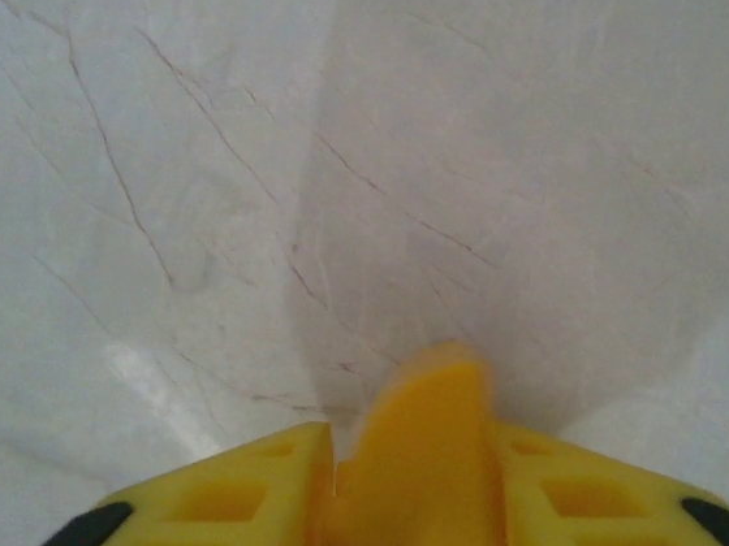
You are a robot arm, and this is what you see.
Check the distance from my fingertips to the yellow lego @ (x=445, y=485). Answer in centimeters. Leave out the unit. 2.3
